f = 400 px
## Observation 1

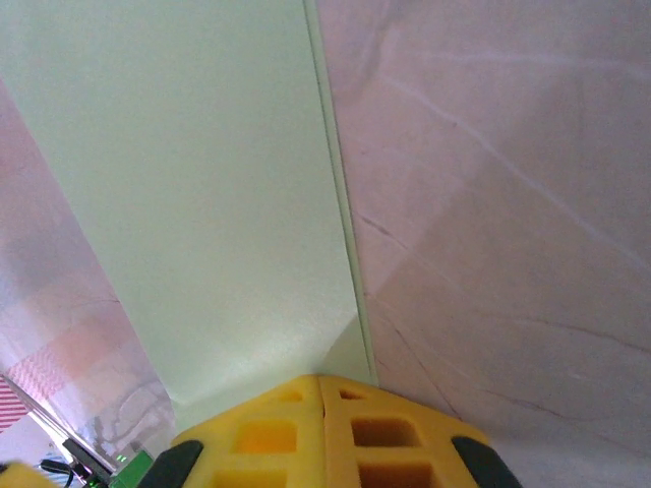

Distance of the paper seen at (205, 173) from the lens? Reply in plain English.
Maybe 3.1 in.
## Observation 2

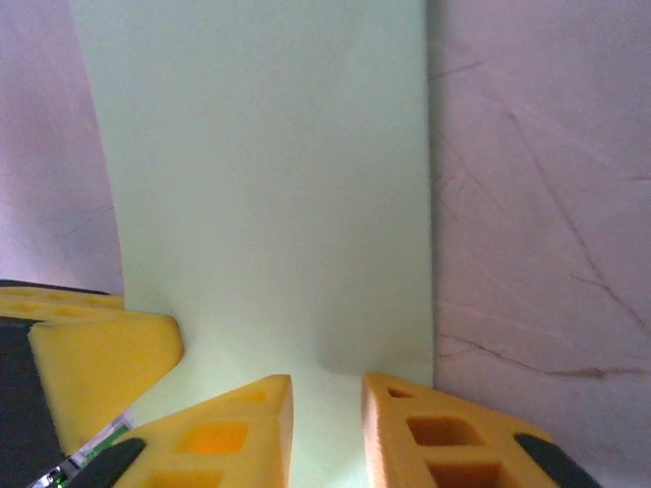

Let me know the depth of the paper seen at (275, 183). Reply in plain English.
The paper seen at (275, 183) sits about 3.4 in away.
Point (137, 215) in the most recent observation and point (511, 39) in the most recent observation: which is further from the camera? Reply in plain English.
It's point (137, 215) in the most recent observation.
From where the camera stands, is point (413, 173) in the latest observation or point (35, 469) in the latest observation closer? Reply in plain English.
It looks like point (413, 173) in the latest observation is nearer.
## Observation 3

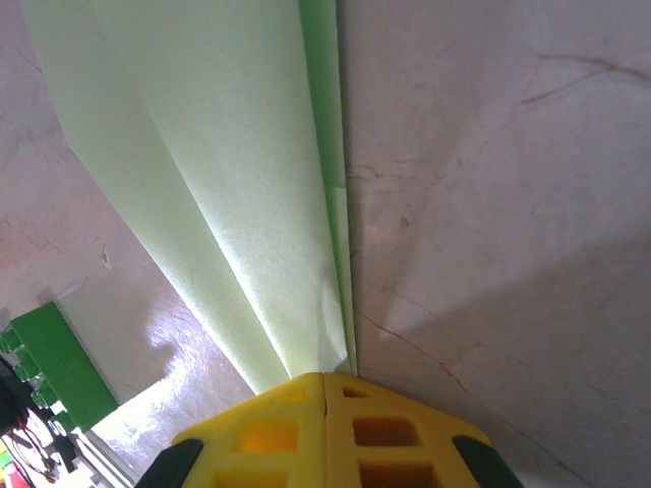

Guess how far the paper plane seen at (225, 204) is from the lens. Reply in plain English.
That's 3.4 in.
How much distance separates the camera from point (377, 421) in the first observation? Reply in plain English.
About 2.8 in.
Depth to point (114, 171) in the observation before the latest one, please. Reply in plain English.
4.9 in.
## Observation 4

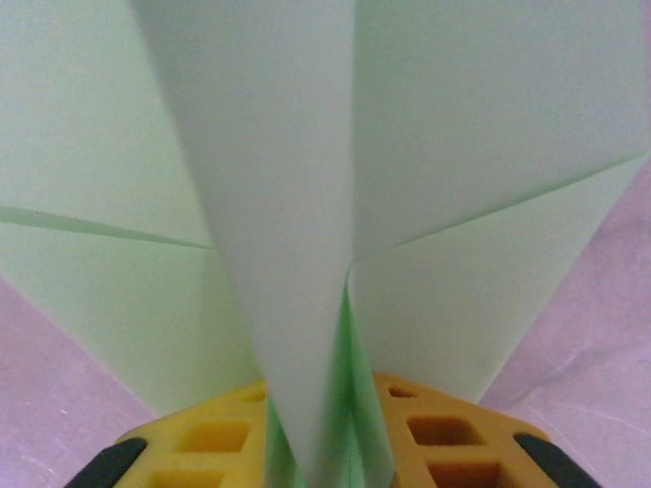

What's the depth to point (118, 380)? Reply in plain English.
Its depth is about 3.8 in.
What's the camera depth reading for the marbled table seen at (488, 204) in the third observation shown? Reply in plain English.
Roughly 2.2 in.
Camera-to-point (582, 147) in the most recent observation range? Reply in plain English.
Close to 2.8 in.
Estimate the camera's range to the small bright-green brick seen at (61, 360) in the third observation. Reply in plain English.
7.5 in from the camera.
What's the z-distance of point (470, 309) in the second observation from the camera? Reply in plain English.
Around 2.7 in.
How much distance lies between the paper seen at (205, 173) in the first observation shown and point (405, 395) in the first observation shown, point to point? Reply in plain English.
Around 2.4 in.
